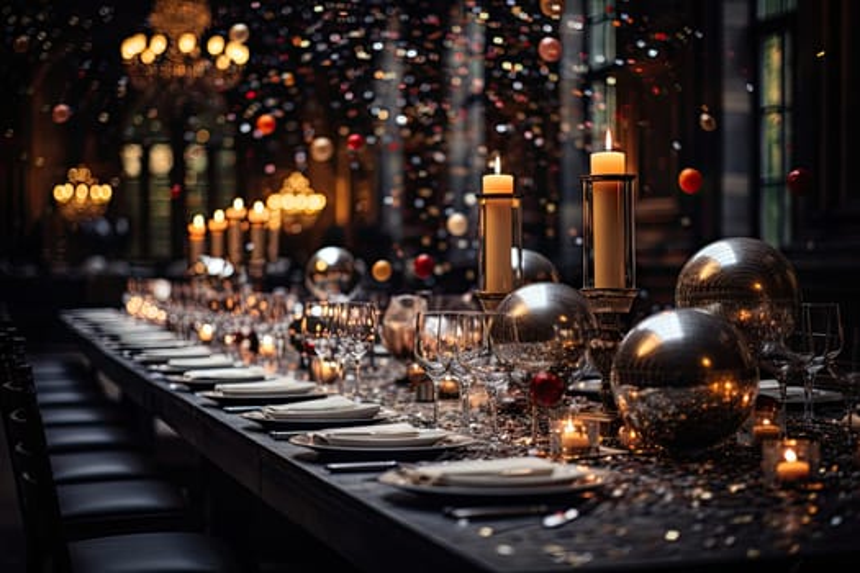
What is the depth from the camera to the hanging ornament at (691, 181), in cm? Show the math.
Opposite edges: (690, 167), (690, 195)
Actual size across the view ≈ 7.9 cm
Apparent size = 195 - 167 = 28 px
Focal length ≈ 1410 px
Distance from the camera = focal length * actual size / apparent size = 1410 * 7.9 / 28 = 397.8 cm
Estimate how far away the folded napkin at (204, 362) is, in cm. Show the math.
Opposite edges: (166, 365), (233, 359)
Actual size across the view ≈ 20.3 cm
Apparent size = sqrt((233 - 166)^2 + (365 - 359)^2) = 67 px
Distance from the camera = focal length * actual size / apparent size = 1410 * 20.3 / 67 = 427.2 cm
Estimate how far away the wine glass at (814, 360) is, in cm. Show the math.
Opposite edges: (810, 302), (810, 421)
Actual size across the view ≈ 21.4 cm
Apparent size = 421 - 302 = 119 px
Distance from the camera = focal length * actual size / apparent size = 1410 * 21.4 / 119 = 253.6 cm
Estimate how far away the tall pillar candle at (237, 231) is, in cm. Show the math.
Opposite edges: (236, 197), (236, 266)
Actual size across the view ≈ 34.1 cm
Apparent size = 266 - 197 = 69 px
Distance from the camera = focal length * actual size / apparent size = 1410 * 34.1 / 69 = 696.8 cm
